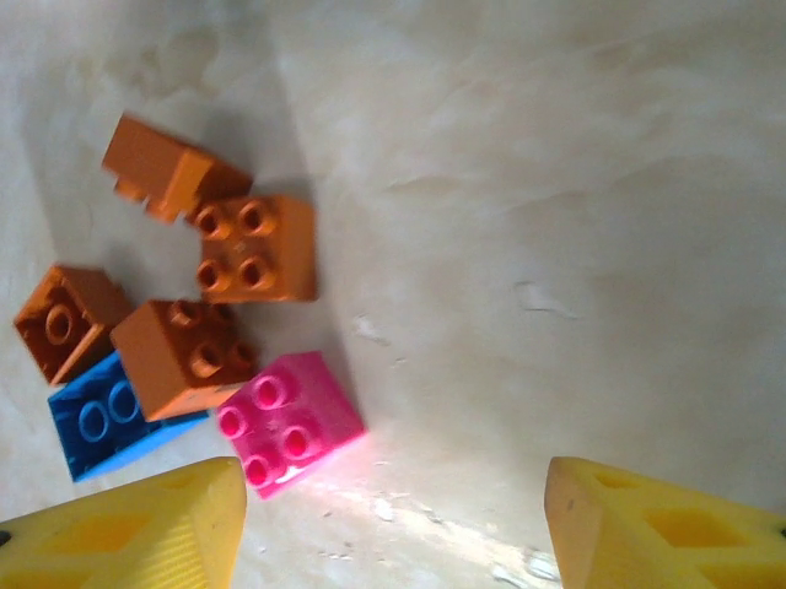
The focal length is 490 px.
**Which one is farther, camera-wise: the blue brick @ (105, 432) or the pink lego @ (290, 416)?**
The blue brick

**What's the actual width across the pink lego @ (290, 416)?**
Around 3.5 cm

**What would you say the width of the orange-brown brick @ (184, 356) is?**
Around 3.6 cm

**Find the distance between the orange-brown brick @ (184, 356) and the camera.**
Around 14.0 cm

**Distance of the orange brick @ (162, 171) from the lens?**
Around 14.3 cm

